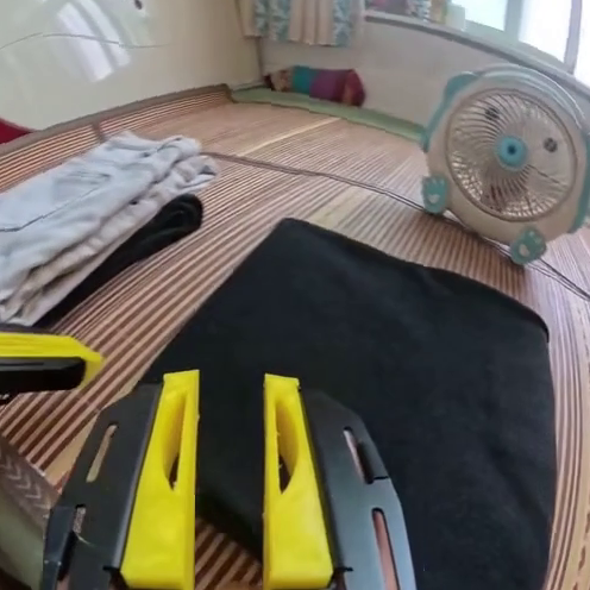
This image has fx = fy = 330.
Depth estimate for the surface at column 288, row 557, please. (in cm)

Approx. 5.3 cm

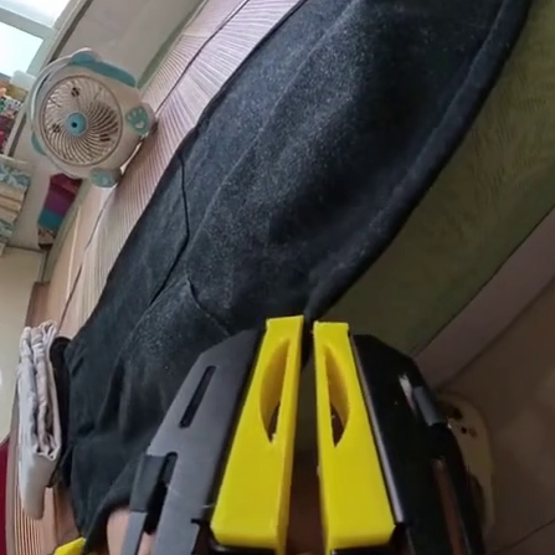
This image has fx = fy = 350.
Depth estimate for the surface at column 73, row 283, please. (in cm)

Approx. 100.0 cm

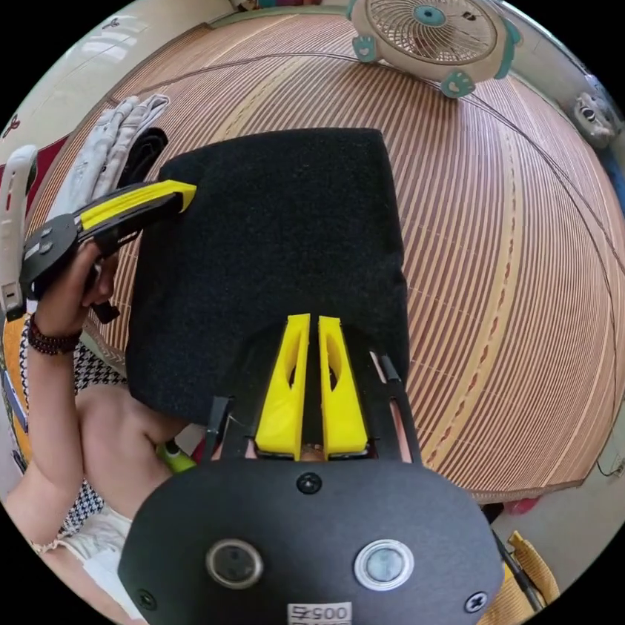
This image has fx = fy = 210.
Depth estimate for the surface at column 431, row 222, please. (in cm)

Approx. 20.7 cm

